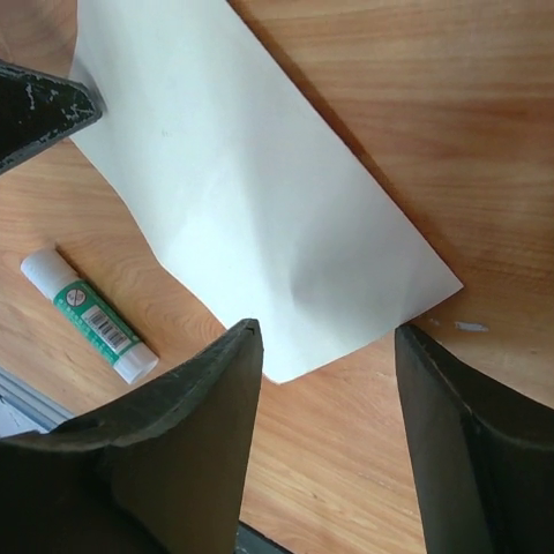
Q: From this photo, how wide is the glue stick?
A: 1.8 cm
